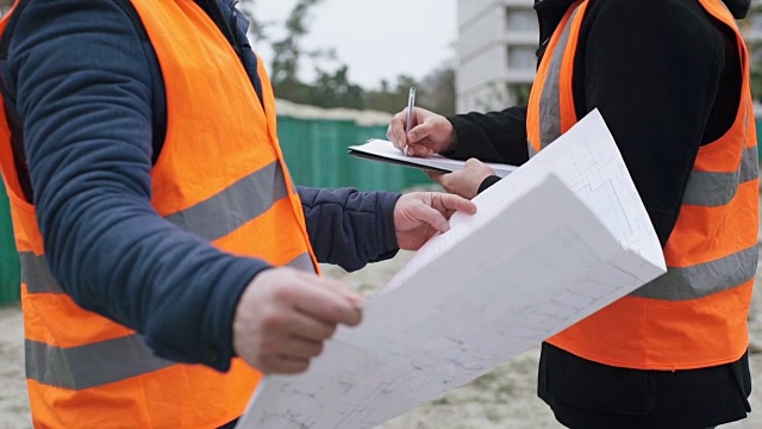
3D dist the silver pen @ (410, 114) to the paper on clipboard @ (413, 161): 0.11 m
